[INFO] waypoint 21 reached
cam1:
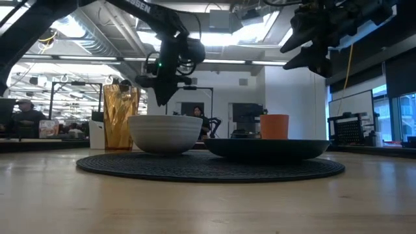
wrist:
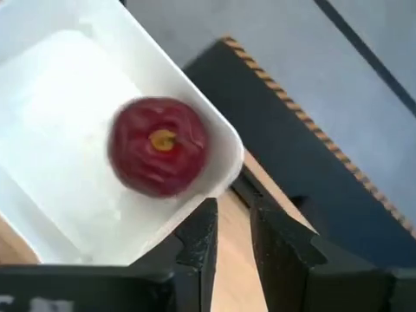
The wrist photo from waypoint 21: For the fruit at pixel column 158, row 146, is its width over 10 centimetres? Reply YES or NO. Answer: NO
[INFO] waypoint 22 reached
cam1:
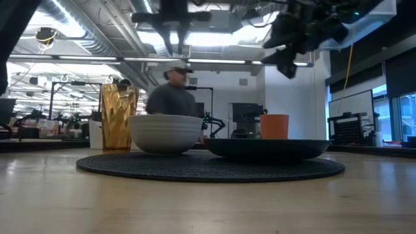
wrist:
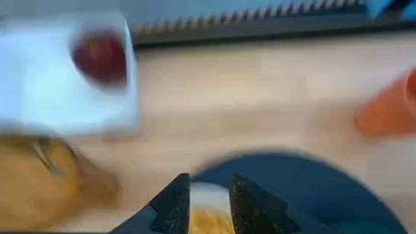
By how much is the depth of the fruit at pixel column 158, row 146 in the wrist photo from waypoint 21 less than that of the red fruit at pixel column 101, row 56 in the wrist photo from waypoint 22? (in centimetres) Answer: 13.7 centimetres
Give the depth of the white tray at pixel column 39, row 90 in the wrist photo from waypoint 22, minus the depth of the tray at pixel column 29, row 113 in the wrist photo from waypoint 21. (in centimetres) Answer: 15.3 centimetres
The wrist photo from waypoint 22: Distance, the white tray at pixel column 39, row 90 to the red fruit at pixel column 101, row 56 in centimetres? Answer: roughly 14.7 centimetres
